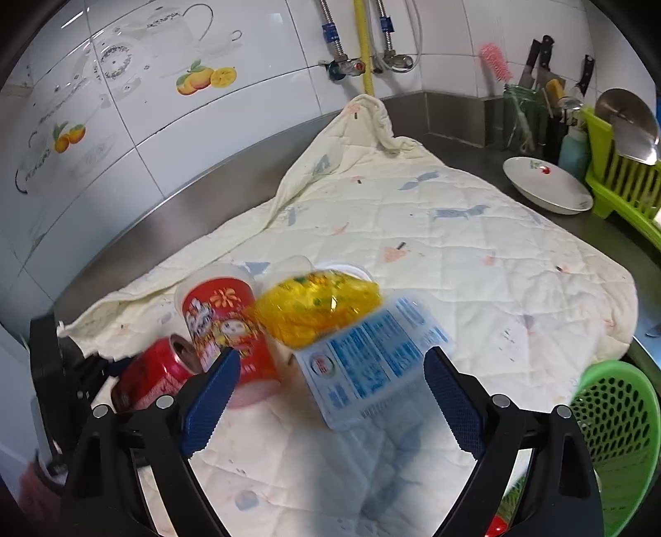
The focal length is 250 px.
Q1. whats closer to the camera pixel (211, 220) or pixel (317, 331)
A1. Pixel (317, 331) is closest.

Q2. Can you measure pixel (171, 242) to pixel (211, 220)? A rough figure will do.
A2. 8 cm or so.

Q3. How far is pixel (444, 119) to pixel (360, 414)? A rough figure will do.
A3. Close to 65 cm.

Q4. Work out how far pixel (259, 422) is from the camera's viewpoint. A rough figure will do.
A4. Somewhere near 19 cm.

Q5. At what distance from the camera does pixel (279, 463) appear? A rough figure will do.
A5. The depth is 17 cm.

Q6. Identify whichever of pixel (444, 119) and pixel (171, 242) lies farther from the camera.
A6. Pixel (444, 119) is farther.

Q7. Quick one: depth of pixel (360, 414)? A rough figure will do.
A7. It's roughly 15 cm from the lens.

